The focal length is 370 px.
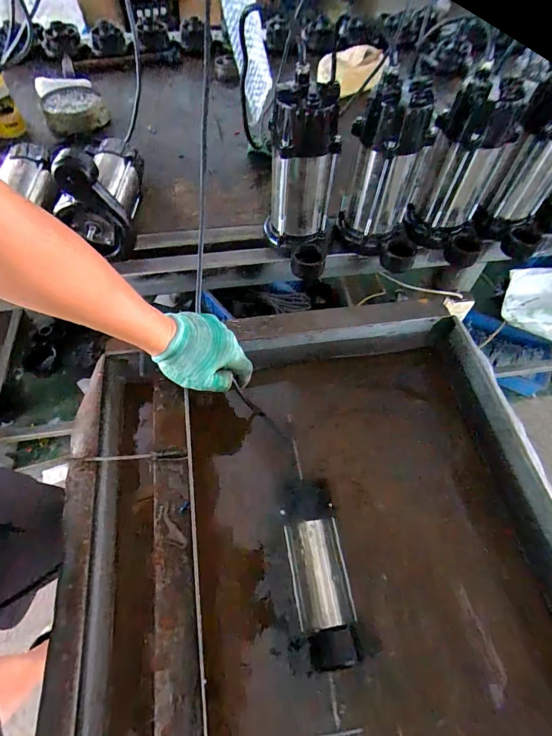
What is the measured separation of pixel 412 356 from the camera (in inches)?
26.09

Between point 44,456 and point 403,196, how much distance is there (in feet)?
4.273

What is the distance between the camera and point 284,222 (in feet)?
2.015

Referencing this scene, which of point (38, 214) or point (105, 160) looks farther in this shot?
point (105, 160)

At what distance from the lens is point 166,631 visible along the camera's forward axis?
1.220 feet

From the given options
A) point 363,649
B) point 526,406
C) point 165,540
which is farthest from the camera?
point 526,406

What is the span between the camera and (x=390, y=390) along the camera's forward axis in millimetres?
670

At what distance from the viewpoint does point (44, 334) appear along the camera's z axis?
1.379m

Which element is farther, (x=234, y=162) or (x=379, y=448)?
(x=234, y=162)

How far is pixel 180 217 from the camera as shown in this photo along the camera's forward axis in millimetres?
729

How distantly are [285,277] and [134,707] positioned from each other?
634mm

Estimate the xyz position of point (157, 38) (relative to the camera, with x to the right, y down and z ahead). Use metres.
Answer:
(-0.327, -0.904, 1.015)

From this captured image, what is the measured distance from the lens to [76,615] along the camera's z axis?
1.251ft

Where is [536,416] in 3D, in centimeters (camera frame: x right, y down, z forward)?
(101.9, 18.8, 144.8)

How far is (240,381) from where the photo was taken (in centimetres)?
52.5

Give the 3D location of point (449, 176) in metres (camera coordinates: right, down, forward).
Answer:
(0.284, -0.314, 0.605)

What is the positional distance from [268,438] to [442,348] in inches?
13.23

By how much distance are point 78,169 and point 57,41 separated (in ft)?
2.686

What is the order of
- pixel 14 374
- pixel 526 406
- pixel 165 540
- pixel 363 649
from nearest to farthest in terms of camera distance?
pixel 165 540, pixel 363 649, pixel 14 374, pixel 526 406

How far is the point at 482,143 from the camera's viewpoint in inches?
21.50

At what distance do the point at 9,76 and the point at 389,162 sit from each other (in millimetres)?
880

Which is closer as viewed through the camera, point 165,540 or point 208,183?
point 165,540

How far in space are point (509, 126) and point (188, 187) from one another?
0.563m
